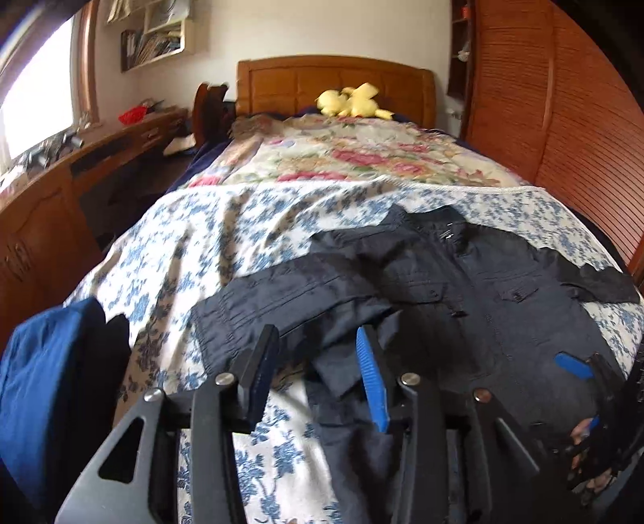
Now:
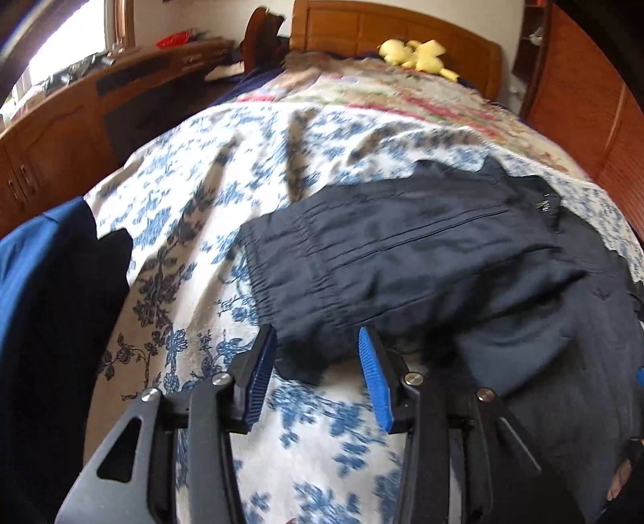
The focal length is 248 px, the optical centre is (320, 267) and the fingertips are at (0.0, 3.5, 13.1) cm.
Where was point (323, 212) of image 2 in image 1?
[231, 297]
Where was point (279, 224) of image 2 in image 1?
[211, 305]
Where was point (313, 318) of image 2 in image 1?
[225, 357]
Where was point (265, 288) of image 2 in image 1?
[205, 343]
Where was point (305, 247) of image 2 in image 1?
[222, 318]
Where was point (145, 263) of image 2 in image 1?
[139, 334]
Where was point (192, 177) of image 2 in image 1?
[160, 269]
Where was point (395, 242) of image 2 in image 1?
[264, 311]
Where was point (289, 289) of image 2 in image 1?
[215, 342]
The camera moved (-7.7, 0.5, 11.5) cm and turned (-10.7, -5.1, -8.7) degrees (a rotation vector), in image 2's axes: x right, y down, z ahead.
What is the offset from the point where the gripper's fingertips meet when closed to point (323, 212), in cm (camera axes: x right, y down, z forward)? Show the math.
Match in image 1: (231, 297)
Lens distortion: too large to triangulate
Depth ≈ 16.5 cm
Right of the camera = (x − centre x) × depth / focal length = (323 − 320) × 16.5 / 248 = 0.2 cm
Down from the camera = (y − centre y) × depth / focal length = (212 − 267) × 16.5 / 248 = -3.7 cm
From the fingertips = (right, down, depth) − fingertips = (0.2, -3.7, 16.5) − (0.0, 3.5, 13.1) = (0.2, -7.2, 3.4) cm
Between the fingers? no
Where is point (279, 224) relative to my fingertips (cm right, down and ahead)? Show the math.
Match in image 1: (211, 305)
Lens distortion: too large to triangulate
Depth ≈ 17.2 cm
Right of the camera = (x − centre x) × depth / focal length = (279 − 320) × 17.2 / 248 = -2.8 cm
Down from the camera = (y − centre y) × depth / focal length = (224 − 267) × 17.2 / 248 = -3.0 cm
From the fingertips = (right, down, depth) − fingertips = (-2.8, -3.0, 17.2) − (0.0, 3.5, 13.1) = (-2.8, -6.5, 4.1) cm
Between the fingers? no
